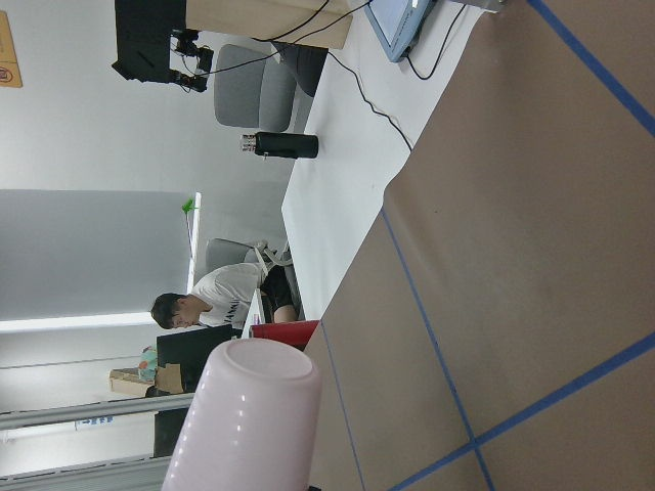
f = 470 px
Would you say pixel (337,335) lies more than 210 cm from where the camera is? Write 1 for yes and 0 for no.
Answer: 0
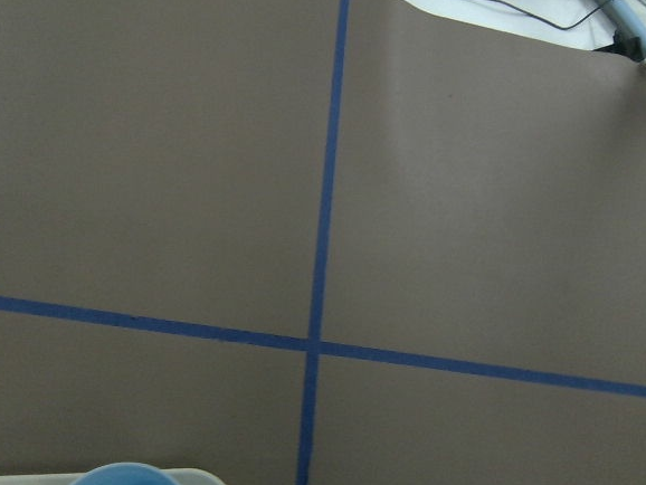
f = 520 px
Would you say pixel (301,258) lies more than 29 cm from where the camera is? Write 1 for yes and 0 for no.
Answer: 1
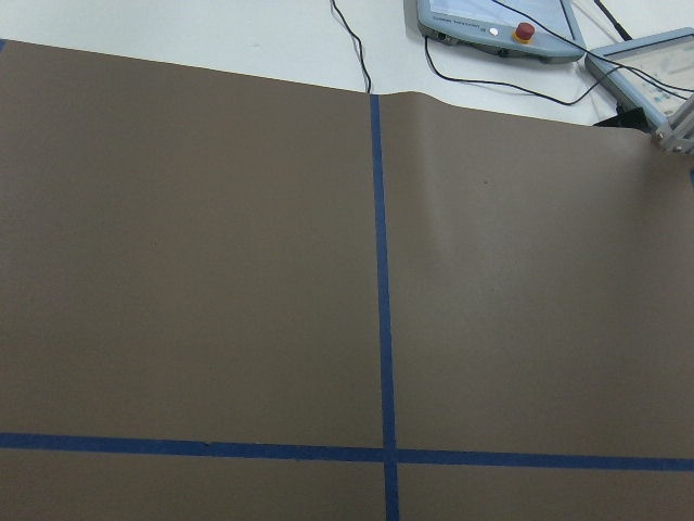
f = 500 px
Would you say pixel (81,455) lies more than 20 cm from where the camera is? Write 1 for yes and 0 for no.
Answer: 1
